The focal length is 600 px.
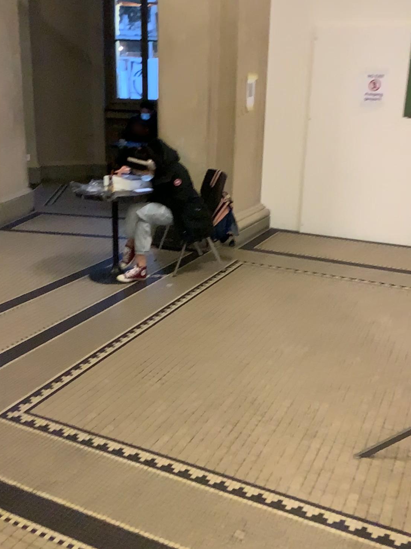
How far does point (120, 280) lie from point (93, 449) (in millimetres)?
2087

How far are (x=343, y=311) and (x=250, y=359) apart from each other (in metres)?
1.04

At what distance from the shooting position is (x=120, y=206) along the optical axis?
15.2ft

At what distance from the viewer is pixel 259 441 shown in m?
2.68

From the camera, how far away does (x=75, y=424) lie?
9.08 ft

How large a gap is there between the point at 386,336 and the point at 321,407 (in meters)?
1.03

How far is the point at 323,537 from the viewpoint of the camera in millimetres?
2131

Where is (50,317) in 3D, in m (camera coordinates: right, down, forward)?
(-1.02, 0.28, 3.96)

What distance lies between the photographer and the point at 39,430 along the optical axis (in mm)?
2721

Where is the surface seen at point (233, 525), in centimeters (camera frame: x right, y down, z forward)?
(10, 90, 218)

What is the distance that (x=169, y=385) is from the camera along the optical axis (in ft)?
10.3

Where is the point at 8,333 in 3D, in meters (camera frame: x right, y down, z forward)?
(-1.21, 0.36, 3.69)

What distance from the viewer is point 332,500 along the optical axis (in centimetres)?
231

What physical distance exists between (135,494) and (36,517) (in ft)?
1.20

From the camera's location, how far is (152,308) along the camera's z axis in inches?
163

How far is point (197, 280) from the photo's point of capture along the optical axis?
15.4 feet
